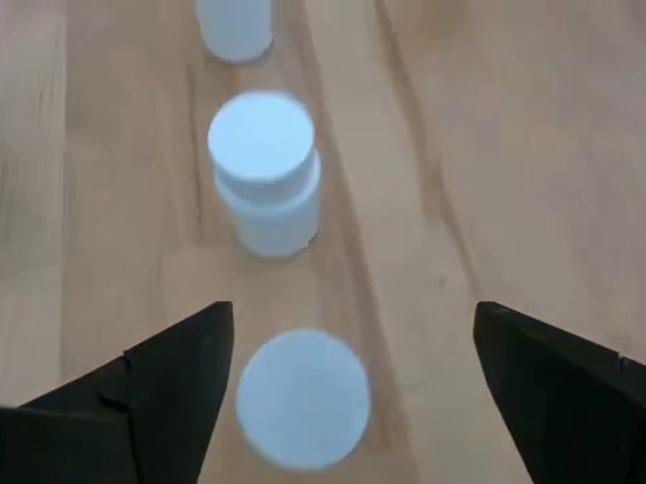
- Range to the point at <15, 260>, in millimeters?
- 199 millimeters.
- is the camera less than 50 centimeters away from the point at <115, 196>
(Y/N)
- Y.
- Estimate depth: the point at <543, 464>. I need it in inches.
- 3.2 inches.
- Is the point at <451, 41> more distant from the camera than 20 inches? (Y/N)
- N.
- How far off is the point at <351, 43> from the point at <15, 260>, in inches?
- 8.2 inches.
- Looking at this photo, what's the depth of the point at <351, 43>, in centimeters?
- 24.9 centimeters.
